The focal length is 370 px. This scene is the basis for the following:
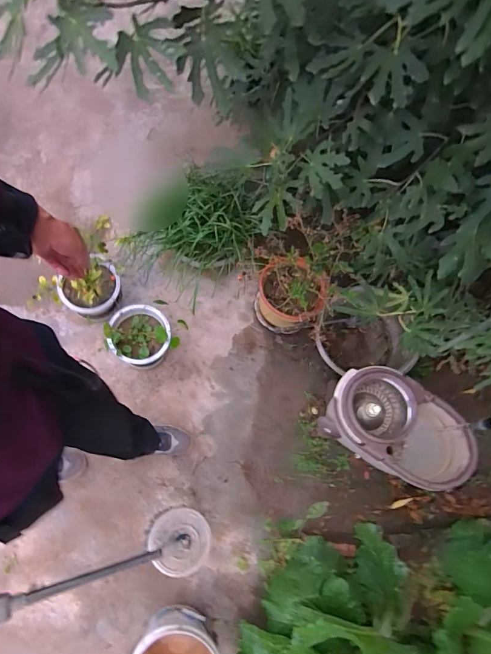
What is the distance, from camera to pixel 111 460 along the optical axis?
1214 millimetres

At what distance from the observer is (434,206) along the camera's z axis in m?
1.308

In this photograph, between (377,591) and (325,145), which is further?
(325,145)

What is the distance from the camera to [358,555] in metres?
1.157

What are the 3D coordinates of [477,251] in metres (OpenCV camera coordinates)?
(0.666, -0.196, 1.248)

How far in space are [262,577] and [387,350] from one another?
0.967 metres

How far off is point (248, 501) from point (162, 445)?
1.222ft

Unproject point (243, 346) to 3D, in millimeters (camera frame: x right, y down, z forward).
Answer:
(-25, 97, 1490)

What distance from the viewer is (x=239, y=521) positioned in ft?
3.964

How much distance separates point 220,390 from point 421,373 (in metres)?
0.794

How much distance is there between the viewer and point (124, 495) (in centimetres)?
118.3

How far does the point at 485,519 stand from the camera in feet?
4.294

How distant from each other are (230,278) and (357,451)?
0.834 meters

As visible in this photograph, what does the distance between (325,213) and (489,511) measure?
1.198 meters

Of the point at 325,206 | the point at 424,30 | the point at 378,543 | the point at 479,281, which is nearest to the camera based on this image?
the point at 378,543

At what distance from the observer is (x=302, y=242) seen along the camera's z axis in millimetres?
1291

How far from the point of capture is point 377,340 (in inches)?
61.38

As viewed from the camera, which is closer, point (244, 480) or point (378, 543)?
point (378, 543)

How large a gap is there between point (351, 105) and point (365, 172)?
7.82 inches

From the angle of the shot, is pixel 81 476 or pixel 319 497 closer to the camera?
pixel 81 476

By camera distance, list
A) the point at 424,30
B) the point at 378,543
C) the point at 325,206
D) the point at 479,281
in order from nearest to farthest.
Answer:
the point at 378,543 < the point at 424,30 < the point at 325,206 < the point at 479,281

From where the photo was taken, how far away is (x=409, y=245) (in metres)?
1.442

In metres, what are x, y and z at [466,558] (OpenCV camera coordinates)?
(0.685, 0.747, 1.160)
